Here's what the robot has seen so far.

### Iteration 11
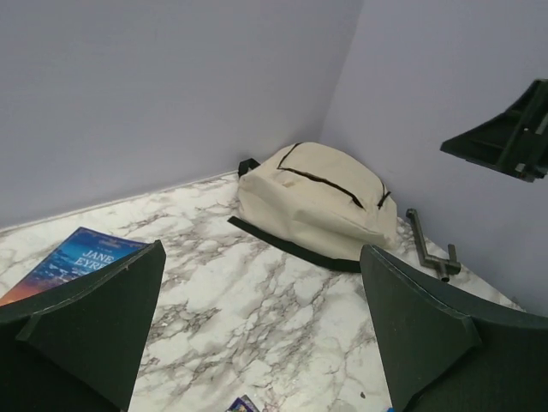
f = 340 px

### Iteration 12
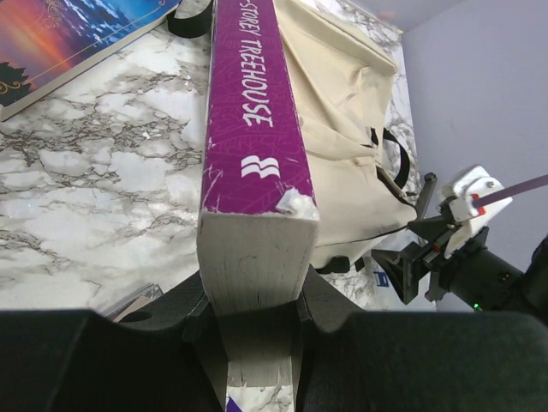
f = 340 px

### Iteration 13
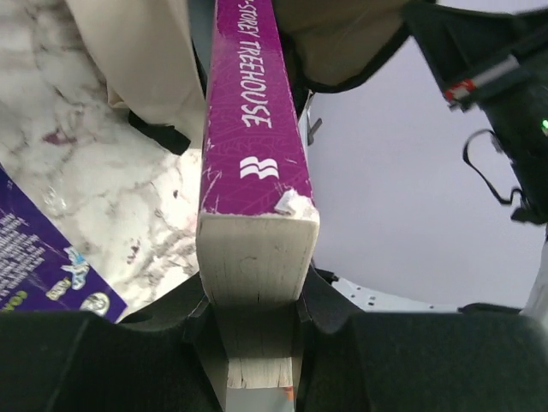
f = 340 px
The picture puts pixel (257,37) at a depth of 12cm.
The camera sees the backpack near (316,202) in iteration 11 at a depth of 73cm.
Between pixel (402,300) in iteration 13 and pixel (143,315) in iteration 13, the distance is 54cm.
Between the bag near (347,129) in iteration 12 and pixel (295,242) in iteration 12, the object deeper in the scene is the bag near (347,129) in iteration 12.
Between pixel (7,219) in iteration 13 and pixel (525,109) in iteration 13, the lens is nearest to pixel (7,219) in iteration 13.
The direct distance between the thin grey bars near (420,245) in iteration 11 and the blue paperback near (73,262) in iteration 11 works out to 72cm.
